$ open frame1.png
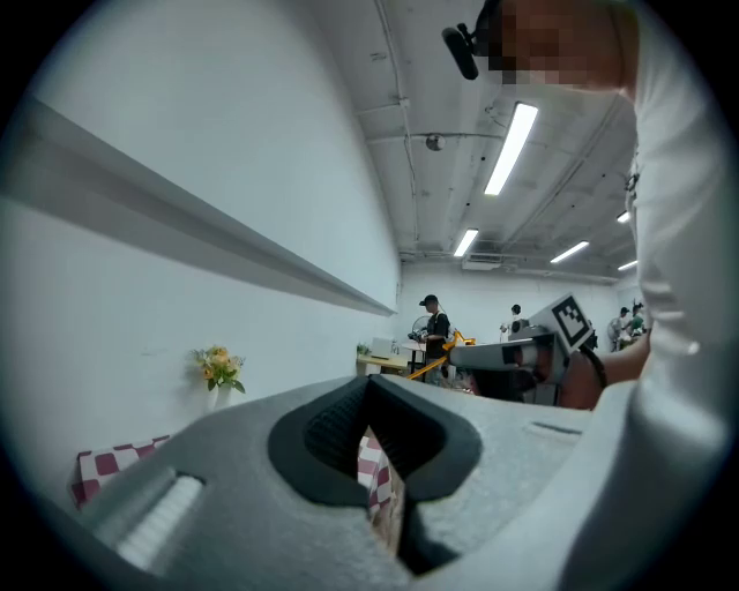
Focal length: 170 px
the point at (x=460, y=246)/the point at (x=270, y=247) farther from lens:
the point at (x=460, y=246)
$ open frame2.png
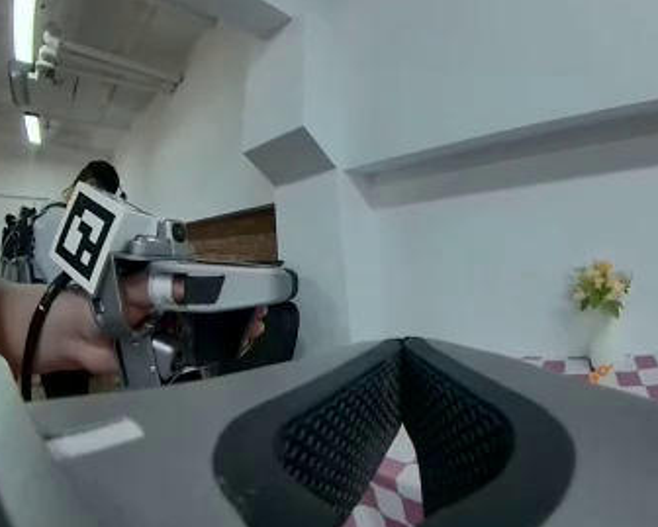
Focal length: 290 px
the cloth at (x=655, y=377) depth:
0.47 m
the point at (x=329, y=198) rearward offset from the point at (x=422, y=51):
0.33 m
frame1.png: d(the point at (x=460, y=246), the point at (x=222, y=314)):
3.81 m
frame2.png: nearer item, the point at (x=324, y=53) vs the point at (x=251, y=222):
the point at (x=324, y=53)
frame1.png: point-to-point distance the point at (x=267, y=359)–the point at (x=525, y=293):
6.17 m
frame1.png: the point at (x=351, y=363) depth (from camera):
1.92 m
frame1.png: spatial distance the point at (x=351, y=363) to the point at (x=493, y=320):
4.37 m
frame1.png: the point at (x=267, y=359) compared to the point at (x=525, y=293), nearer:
the point at (x=267, y=359)
